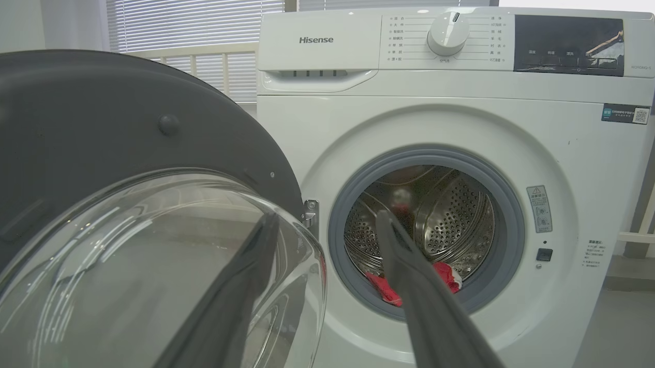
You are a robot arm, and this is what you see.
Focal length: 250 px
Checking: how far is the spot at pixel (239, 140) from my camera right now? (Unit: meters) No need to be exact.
0.23 m.
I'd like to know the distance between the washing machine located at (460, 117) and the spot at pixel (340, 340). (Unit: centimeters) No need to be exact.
46 cm.
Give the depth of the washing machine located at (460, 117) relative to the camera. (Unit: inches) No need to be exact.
15 in.
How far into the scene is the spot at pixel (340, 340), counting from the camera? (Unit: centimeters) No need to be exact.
49 cm.
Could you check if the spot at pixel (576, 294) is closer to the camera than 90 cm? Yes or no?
Yes.
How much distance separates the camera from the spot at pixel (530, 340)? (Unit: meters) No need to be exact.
0.43 m.
